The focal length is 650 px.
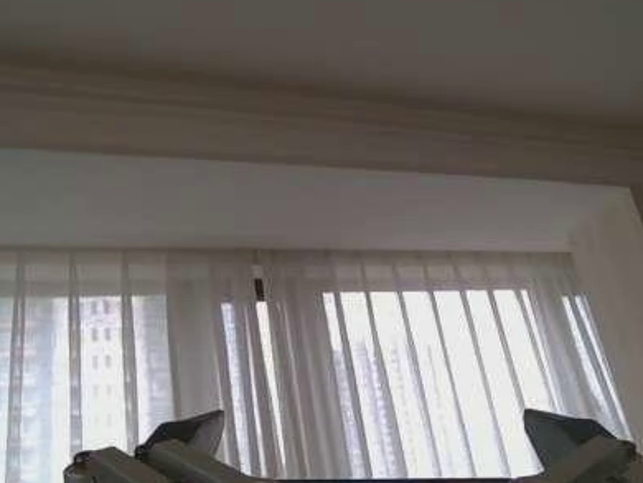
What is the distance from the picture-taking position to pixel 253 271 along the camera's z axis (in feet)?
9.402

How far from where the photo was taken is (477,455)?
2.817m

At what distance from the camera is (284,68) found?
205.0 centimetres

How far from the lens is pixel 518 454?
112.75 inches

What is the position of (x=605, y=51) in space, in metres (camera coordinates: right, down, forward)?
(0.956, -0.637, 2.175)

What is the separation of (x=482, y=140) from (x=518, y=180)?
0.200 meters

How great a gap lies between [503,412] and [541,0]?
6.051ft

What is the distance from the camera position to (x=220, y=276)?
279.4 centimetres

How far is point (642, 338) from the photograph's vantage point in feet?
8.212

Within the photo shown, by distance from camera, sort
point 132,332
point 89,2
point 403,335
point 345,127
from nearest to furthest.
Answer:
point 89,2
point 345,127
point 132,332
point 403,335

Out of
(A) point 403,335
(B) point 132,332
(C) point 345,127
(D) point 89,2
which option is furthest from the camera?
(A) point 403,335

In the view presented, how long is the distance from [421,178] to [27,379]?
1.586 m

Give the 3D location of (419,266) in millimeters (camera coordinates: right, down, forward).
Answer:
(483, 122, 3182)

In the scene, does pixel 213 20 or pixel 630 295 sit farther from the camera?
pixel 630 295

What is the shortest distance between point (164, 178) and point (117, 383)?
86.1 cm

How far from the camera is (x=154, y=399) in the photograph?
8.079 ft

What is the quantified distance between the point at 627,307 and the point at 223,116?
174.9 cm

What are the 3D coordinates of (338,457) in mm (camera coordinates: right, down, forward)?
(72, 885, 2623)

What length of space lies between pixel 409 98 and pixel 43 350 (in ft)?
5.298

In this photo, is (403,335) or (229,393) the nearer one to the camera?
(229,393)

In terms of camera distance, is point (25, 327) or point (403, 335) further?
point (403, 335)

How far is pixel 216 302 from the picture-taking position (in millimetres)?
2732

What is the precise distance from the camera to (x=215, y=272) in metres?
2.795
